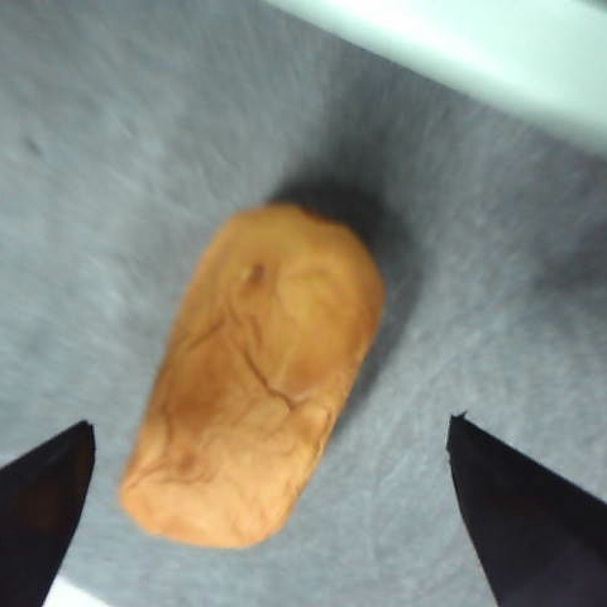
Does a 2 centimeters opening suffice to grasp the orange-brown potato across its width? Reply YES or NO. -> NO
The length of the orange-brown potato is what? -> ~8.7 centimeters
